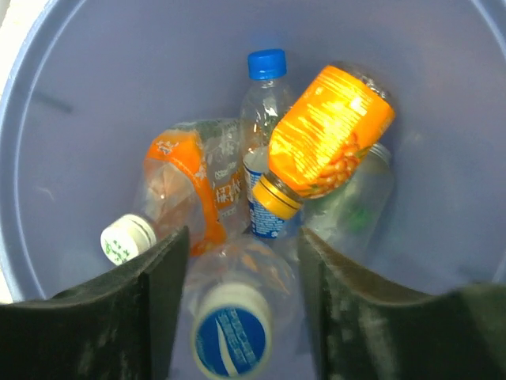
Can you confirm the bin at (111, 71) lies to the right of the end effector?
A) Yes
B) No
B)
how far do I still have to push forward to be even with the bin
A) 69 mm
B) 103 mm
B)
